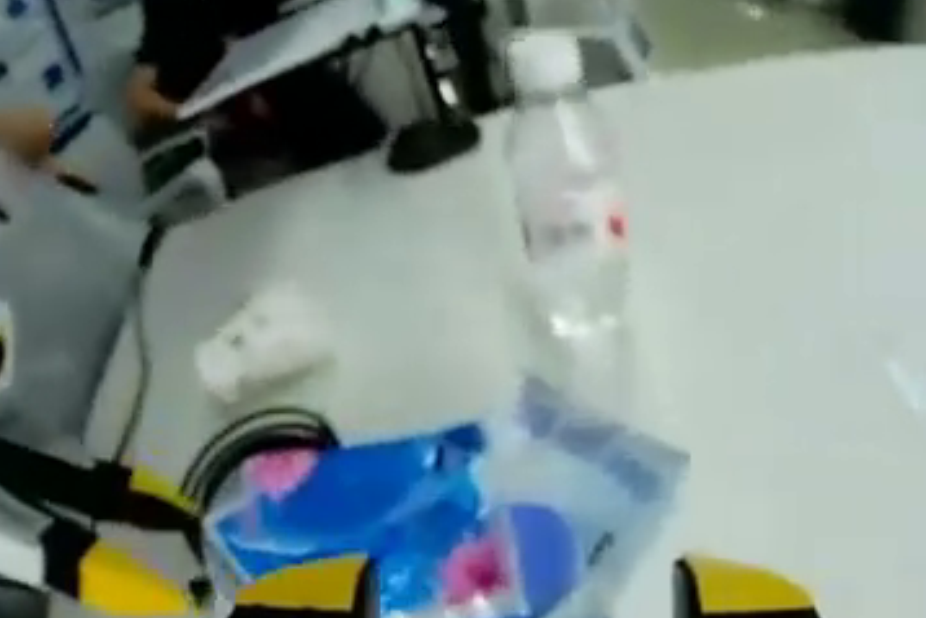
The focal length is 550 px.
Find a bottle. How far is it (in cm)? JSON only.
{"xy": [562, 148], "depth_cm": 24.0}
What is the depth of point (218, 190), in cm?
104.6
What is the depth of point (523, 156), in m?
0.250
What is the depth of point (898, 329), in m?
0.280
